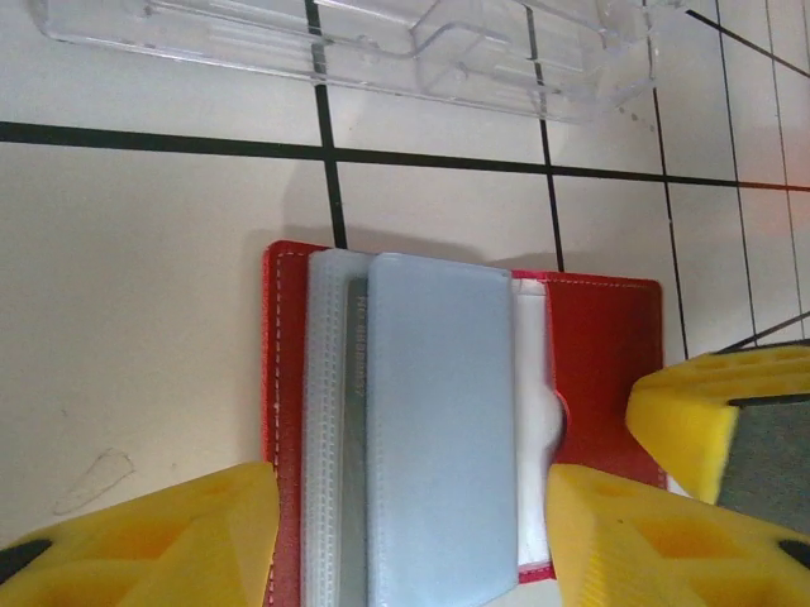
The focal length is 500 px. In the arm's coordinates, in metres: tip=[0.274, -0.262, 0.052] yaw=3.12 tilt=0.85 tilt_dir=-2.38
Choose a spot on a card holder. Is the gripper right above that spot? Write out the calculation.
Card holder: pixel (595, 367)
Going straight down, the gripper lands at: (323, 460)
Gap right in the image ~ 0.107 m
Gap up in the image ~ 0.020 m
Image right, in the arm's axes = (cos(yaw), sin(yaw)) = (cos(3.12), sin(3.12)) = (-1.000, 0.022)
Image up, in the arm's axes = (-sin(yaw), cos(yaw)) = (-0.022, -1.000)
Move = gap right * image right + gap up * image up = 0.107 * (-1.000, 0.022) + 0.020 * (-0.022, -1.000) = (-0.107, -0.018) m
New position = tip + move = (0.274, -0.262) + (-0.107, -0.018) = (0.167, -0.280) m
Distance to move = sqrt((-0.107)**2 + (-0.018)**2) = 0.109 m
Lined up (within 0.02 m)? 0.109 >= 0.02, so no
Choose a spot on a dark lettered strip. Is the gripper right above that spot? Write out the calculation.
Dark lettered strip: pixel (357, 380)
Going straight down, the gripper lands at: (323, 460)
Gap right in the image ~ 0.009 m
Gap up in the image ~ 0.019 m
Image right, in the arm's axes = (cos(yaw), sin(yaw)) = (cos(3.12), sin(3.12)) = (-1.000, 0.022)
Image up, in the arm's axes = (-sin(yaw), cos(yaw)) = (-0.022, -1.000)
Move = gap right * image right + gap up * image up = 0.009 * (-1.000, 0.022) + 0.019 * (-0.022, -1.000) = (-0.009, -0.019) m
New position = tip + move = (0.274, -0.262) + (-0.009, -0.019) = (0.265, -0.281) m
Distance to move = sqrt((-0.009)**2 + (-0.019)**2) = 0.021 m
Lined up (within 0.02 m)? 0.021 >= 0.02, so no
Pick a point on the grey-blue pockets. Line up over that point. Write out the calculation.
Grey-blue pockets: pixel (437, 430)
Going straight down, the gripper lands at: (323, 460)
Gap right in the image ~ 0.033 m
Gap up in the image ~ 0.005 m
Image right, in the arm's axes = (cos(yaw), sin(yaw)) = (cos(3.12), sin(3.12)) = (-1.000, 0.022)
Image up, in the arm's axes = (-sin(yaw), cos(yaw)) = (-0.022, -1.000)
Move = gap right * image right + gap up * image up = 0.033 * (-1.000, 0.022) + 0.005 * (-0.022, -1.000) = (-0.033, -0.004) m
New position = tip + move = (0.274, -0.262) + (-0.033, -0.004) = (0.241, -0.266) m
Distance to move = sqrt((-0.033)**2 + (-0.004)**2) = 0.033 m
Already lined up (within 0.02 m)? 0.033 >= 0.02, so no
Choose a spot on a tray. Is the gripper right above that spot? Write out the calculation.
Tray: pixel (380, 38)
Going straight down, the gripper lands at: (323, 460)
Gap right in the image ~ 0.021 m
Gap up in the image ~ 0.119 m
Image right, in the arm's axes = (cos(yaw), sin(yaw)) = (cos(3.12), sin(3.12)) = (-1.000, 0.022)
Image up, in the arm's axes = (-sin(yaw), cos(yaw)) = (-0.022, -1.000)
Move = gap right * image right + gap up * image up = 0.021 * (-1.000, 0.022) + 0.119 * (-0.022, -1.000) = (-0.024, -0.119) m
New position = tip + move = (0.274, -0.262) + (-0.024, -0.119) = (0.250, -0.381) m
Distance to move = sqrt((-0.024)**2 + (-0.119)**2) = 0.121 m
Lined up (within 0.02 m)? 0.121 >= 0.02, so no
